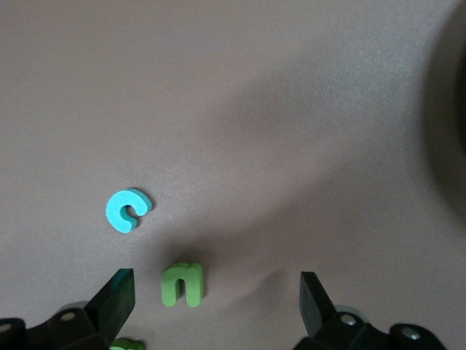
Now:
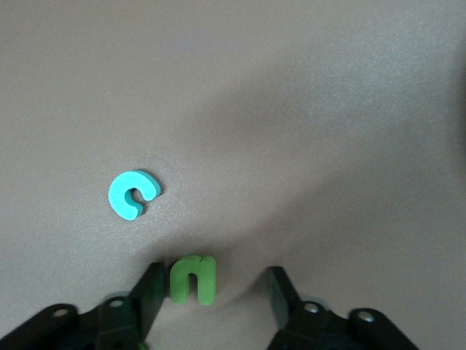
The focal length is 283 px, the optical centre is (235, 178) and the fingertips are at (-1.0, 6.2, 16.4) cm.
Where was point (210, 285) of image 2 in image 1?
[197, 288]
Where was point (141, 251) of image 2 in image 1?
[136, 260]
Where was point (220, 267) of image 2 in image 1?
[209, 272]
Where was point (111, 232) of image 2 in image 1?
[109, 243]
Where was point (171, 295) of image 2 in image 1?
[162, 299]
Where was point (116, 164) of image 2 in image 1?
[112, 183]
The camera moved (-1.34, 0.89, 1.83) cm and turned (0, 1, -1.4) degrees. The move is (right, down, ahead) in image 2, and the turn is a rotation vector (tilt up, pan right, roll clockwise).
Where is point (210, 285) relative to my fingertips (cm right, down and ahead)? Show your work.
Same point in image 1: (197, 288)
Lens distortion: small
Corrected for the turn = (197, 288) rotated by (0, -1, 1.4) degrees = (189, 287)
Parallax in x = 189 - 210 = -21 px
Pixels from centre = 189 - 235 = -46 px
Depth = (focal length * move right - pixels from centre * move ahead) / parallax = (283 * (-1.34) - (-46) * 1.83) / (-21) = (-379.22 - (-84.18)) / (-21) = -295.04 / (-21) = 14.0 cm
Right of the camera = (x - centre x) * depth / focal length = (210 - 235) * 14.0 / 283 = -1.2 cm
Down from the camera = (y - centre y) * depth / focal length = (285 - 178) * 14.0 / 283 = 5.3 cm
From the fingertips = (right, down, depth) - fingertips = (-1.2, 5.3, 14.0) - (-1.0, 6.2, 16.4) = (-0.2, -0.9, -2.4) cm
Between the fingers? maybe
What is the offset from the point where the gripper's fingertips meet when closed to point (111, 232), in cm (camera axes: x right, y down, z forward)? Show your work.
Same point in image 1: (109, 243)
Lens distortion: small, but there's too little parallax to triangulate reliably
Depth by eye ≈ 15.2 cm
Right of the camera = (x - centre x) * depth / focal length = (111 - 235) * 15.2 / 283 = -6.7 cm
Down from the camera = (y - centre y) * depth / focal length = (232 - 178) * 15.2 / 283 = 2.9 cm
From the fingertips = (right, down, depth) - fingertips = (-6.7, 2.9, 15.2) - (-1.0, 6.2, 16.4) = (-5.7, -3.3, -1.2) cm
Between the fingers? no
